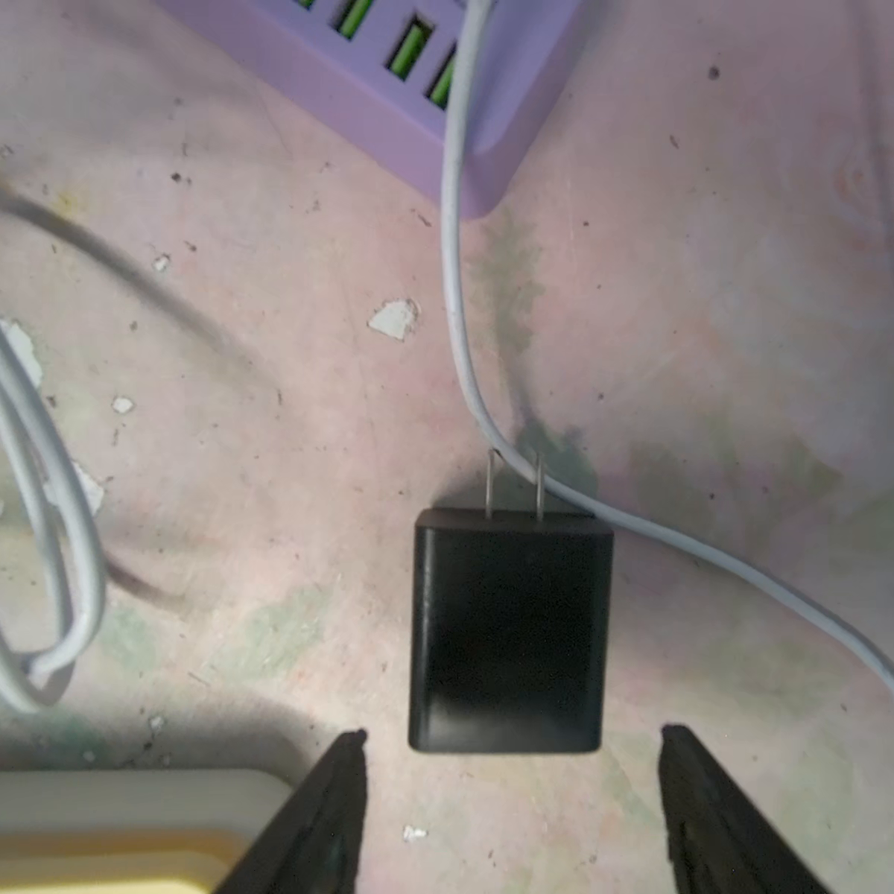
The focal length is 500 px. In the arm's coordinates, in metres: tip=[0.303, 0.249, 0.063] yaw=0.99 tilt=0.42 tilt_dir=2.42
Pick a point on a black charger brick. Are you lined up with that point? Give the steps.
Black charger brick: at (512, 575)
Where the gripper would land: (497, 690)
Offset right in the image: about 0.003 m
Offset up in the image: about 0.025 m
Image right, in the arm's axes = (cos(yaw), sin(yaw)) = (cos(0.99), sin(0.99)) = (0.549, 0.836)
Image up, in the arm's axes = (-sin(yaw), cos(yaw)) = (-0.836, 0.549)
Move = offset right * image right + offset up * image up = 0.003 * (0.549, 0.836) + 0.025 * (-0.836, 0.549) = (-0.019, 0.016) m
New position = tip + move = (0.303, 0.249) + (-0.019, 0.016) = (0.284, 0.265) m
Length of the move = sqrt((-0.019)^2 + 0.016^2) = 0.025 m
Lined up (within 0.02 m)? 0.025 >= 0.02, so no
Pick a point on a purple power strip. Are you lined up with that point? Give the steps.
Purple power strip: at (283, 39)
Where the gripper would land: (497, 690)
Offset right in the image: about -0.047 m
Offset up in the image: about 0.132 m
Image right, in the arm's axes = (cos(yaw), sin(yaw)) = (cos(0.99), sin(0.99)) = (0.549, 0.836)
Image up, in the arm's axes = (-sin(yaw), cos(yaw)) = (-0.836, 0.549)
Move = offset right * image right + offset up * image up = -0.047 * (0.549, 0.836) + 0.132 * (-0.836, 0.549) = (-0.136, 0.033) m
New position = tip + move = (0.303, 0.249) + (-0.136, 0.033) = (0.167, 0.282) m
Length of the move = sqrt((-0.136)^2 + 0.033^2) = 0.140 m
Lined up (within 0.02 m)? 0.140 >= 0.02, so no
